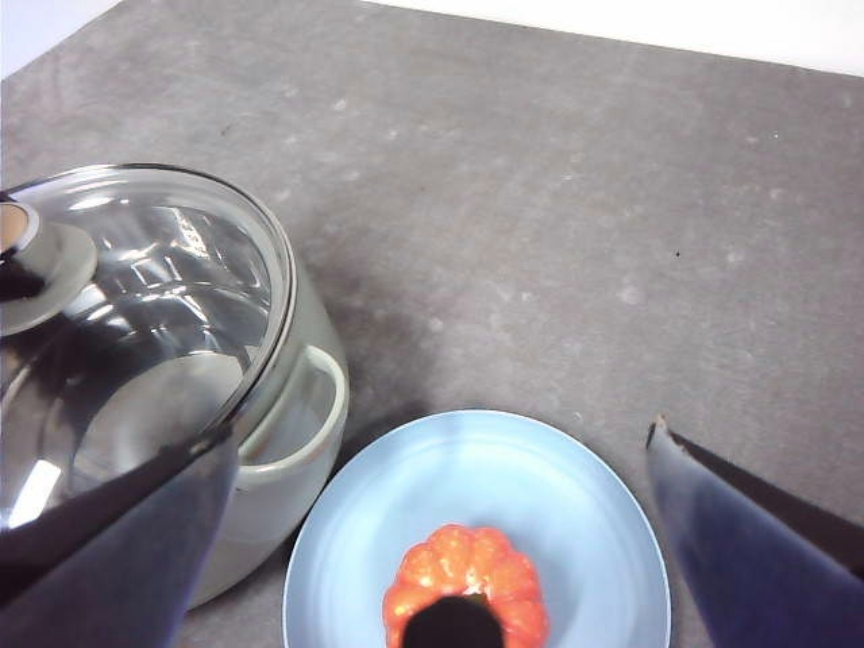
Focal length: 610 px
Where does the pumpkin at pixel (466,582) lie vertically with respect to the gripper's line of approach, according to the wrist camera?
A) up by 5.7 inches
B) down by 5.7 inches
B) down by 5.7 inches
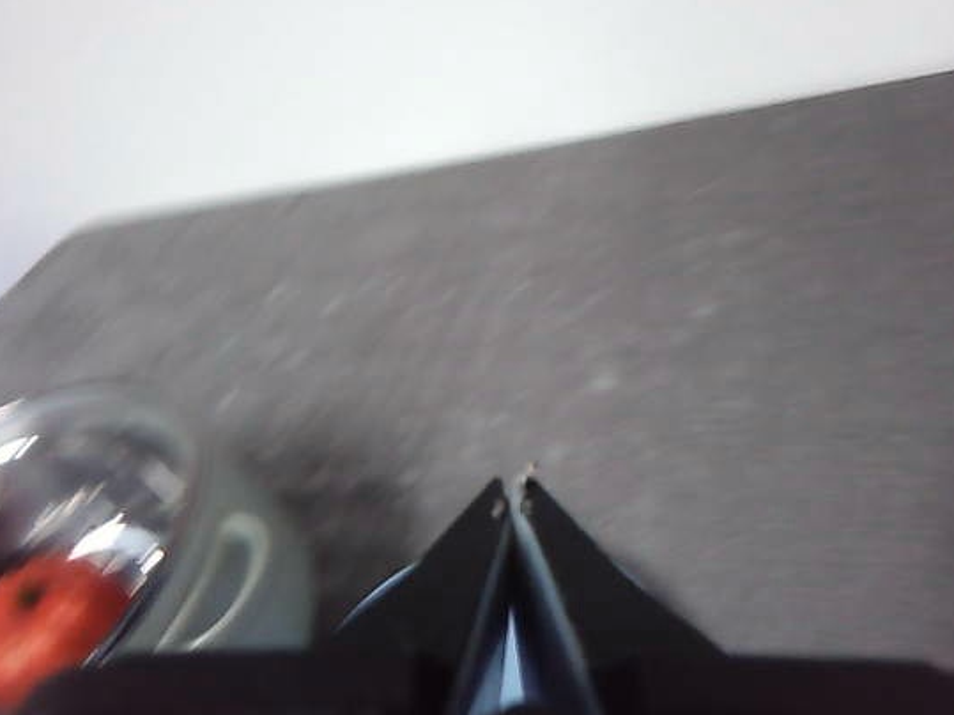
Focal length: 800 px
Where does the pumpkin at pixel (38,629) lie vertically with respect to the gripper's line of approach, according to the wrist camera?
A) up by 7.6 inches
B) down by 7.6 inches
B) down by 7.6 inches
